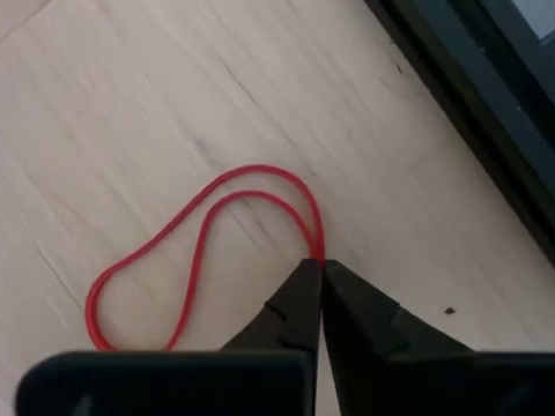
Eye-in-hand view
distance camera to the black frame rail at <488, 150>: 4 in
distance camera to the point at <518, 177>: 4 in
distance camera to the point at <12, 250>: 4 in
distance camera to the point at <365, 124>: 4 in
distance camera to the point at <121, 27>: 4 in
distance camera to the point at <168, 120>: 4 in
